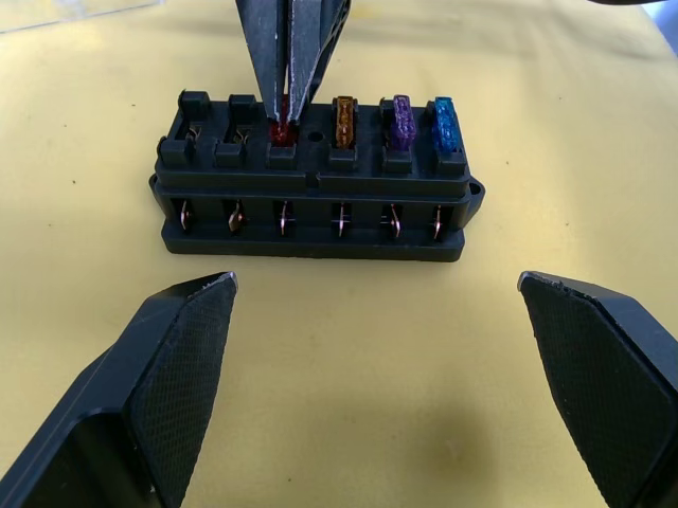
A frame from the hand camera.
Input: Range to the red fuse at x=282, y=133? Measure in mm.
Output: 120 mm
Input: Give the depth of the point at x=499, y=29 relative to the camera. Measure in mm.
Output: 226 mm
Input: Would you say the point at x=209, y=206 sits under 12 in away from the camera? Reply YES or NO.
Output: YES
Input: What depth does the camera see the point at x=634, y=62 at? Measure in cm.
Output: 21.1 cm
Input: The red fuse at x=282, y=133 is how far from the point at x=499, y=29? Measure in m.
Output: 0.174 m
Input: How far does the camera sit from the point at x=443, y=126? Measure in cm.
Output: 12.4 cm
